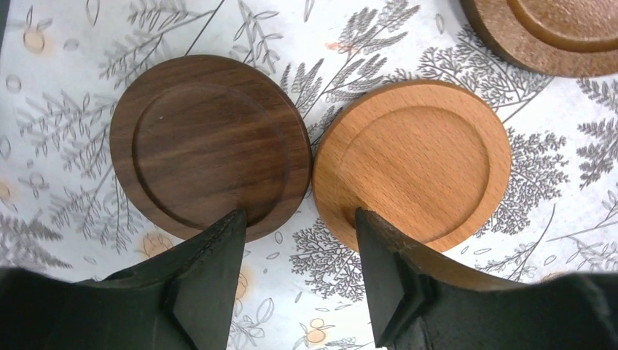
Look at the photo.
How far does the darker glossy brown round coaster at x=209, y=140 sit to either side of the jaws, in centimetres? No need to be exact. left 4 centimetres
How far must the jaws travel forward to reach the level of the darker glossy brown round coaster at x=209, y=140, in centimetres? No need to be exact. 2 centimetres
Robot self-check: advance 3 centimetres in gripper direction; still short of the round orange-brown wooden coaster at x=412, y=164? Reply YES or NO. NO
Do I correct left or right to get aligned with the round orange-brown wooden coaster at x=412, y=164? right
